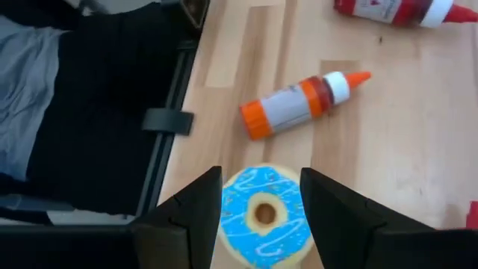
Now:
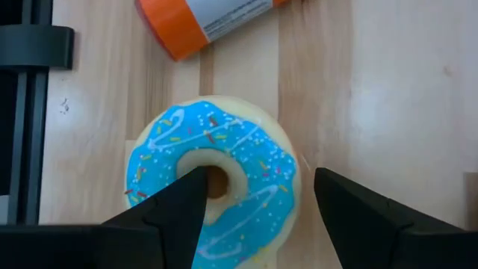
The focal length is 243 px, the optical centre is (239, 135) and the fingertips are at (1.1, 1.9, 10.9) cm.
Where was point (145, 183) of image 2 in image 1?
[231, 207]
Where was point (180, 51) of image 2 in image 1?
[256, 136]
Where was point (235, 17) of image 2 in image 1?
[289, 123]
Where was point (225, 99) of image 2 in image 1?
[279, 166]
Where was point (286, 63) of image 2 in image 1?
[316, 150]
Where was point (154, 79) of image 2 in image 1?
[235, 149]
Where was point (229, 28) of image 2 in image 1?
[285, 127]
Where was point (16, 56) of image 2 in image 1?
[158, 124]
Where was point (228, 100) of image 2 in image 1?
[281, 167]
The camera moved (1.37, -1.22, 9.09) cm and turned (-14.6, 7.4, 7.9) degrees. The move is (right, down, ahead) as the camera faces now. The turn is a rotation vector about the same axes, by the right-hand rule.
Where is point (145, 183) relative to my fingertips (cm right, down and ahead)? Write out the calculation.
In image 1: (231, 207)
Lens distortion: small
Without the rotation = (231, 207) rotated by (14.6, -7.4, -7.9) degrees = (206, 146)
Parallax in x = 206 - 145 = 61 px
Pixels from centre = 206 - 239 = -33 px
Depth = (focal length * move right - pixels from centre * move ahead) / parallax = (243 * 1.37 - (-33) * 9.09) / 61 = (332.91 - (-299.97)) / 61 = 632.88 / 61 = 10.4 cm
Right of the camera = (x - centre x) * depth / focal length = (145 - 239) * 10.4 / 243 = -4.0 cm
Down from the camera = (y - centre y) * depth / focal length = (183 - 135) * 10.4 / 243 = 2.1 cm
Offset = (right, down, depth) - fingertips = (-4.0, 2.1, 10.4) - (1.1, 1.9, 10.9) = (-5.1, 0.2, -0.5) cm
Would the fingertips close on that exact spot? no
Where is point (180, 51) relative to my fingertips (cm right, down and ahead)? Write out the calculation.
In image 1: (256, 136)
Lens distortion: small
Without the rotation = (256, 136) rotated by (14.6, -7.4, -7.9) degrees = (220, 73)
Parallax in x = 220 - 180 = 40 px
Pixels from centre = 220 - 239 = -19 px
Depth = (focal length * move right - pixels from centre * move ahead) / parallax = (243 * 1.37 - (-19) * 9.09) / 40 = (332.91 - (-172.71)) / 40 = 505.62 / 40 = 12.6 cm
Right of the camera = (x - centre x) * depth / focal length = (180 - 239) * 12.6 / 243 = -3.1 cm
Down from the camera = (y - centre y) * depth / focal length = (51 - 135) * 12.6 / 243 = -4.4 cm
Offset = (right, down, depth) - fingertips = (-3.1, -4.4, 12.6) - (1.1, 1.9, 10.9) = (-4.2, -6.3, 1.7) cm
Would the fingertips close on that exact spot? no
